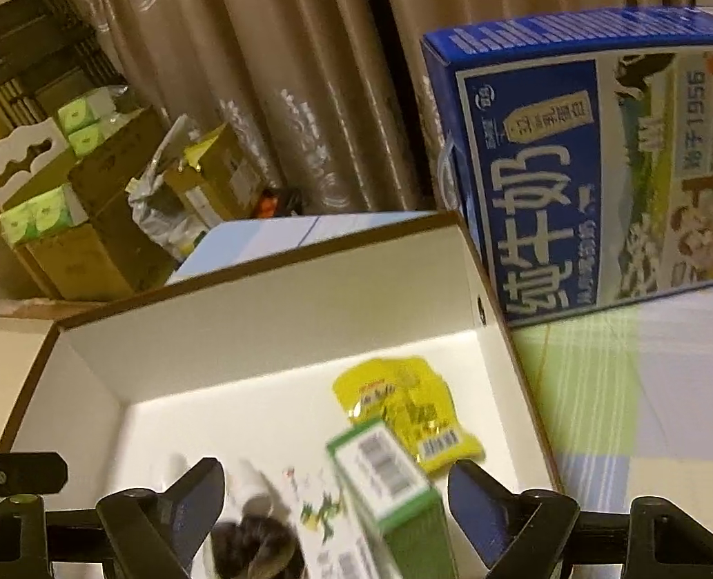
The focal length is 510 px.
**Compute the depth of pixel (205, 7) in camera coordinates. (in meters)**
Roughly 1.392m from the viewpoint.

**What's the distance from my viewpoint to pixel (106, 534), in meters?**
The camera is 0.074m from pixel (106, 534).

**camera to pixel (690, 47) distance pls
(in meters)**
Around 0.255m.

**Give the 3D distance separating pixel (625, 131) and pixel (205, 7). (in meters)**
Around 1.490m, point to point.

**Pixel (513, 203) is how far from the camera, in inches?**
Looks like 13.2in.

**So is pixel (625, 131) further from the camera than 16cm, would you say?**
Yes.

